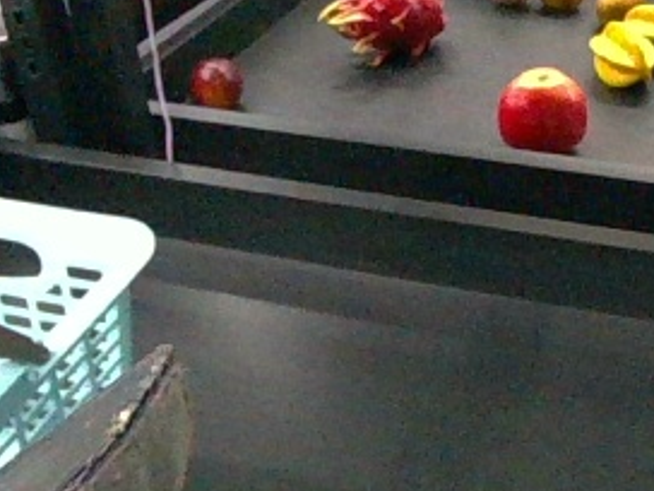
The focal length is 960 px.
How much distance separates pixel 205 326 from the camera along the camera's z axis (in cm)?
82.6

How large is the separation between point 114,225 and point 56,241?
0.043m

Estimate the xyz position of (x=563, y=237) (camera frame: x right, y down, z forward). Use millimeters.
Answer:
(190, -6, 753)

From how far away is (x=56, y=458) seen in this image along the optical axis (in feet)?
0.286

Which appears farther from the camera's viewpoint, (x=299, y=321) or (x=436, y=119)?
(x=436, y=119)

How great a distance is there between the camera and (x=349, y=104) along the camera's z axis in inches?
43.80

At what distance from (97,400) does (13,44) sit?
896 millimetres

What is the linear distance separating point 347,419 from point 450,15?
754 millimetres

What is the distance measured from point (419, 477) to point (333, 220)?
25.8 centimetres

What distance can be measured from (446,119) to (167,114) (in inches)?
11.93

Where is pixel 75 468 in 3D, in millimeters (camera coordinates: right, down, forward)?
(-20, 18, 84)

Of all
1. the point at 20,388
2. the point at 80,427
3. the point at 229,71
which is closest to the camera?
the point at 80,427

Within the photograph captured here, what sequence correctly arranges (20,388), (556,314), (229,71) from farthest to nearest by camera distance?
(229,71)
(556,314)
(20,388)

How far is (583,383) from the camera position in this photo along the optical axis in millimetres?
710

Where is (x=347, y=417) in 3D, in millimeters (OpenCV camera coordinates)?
(17, 124, 718)

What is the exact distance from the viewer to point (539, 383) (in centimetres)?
71.6

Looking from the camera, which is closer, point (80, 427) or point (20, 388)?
point (80, 427)

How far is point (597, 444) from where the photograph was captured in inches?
26.16

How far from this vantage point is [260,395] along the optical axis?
2.460 feet

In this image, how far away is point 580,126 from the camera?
3.160 ft

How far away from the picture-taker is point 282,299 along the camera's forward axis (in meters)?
0.843

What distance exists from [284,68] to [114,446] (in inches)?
45.31

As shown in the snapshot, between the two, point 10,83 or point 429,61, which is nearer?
point 10,83
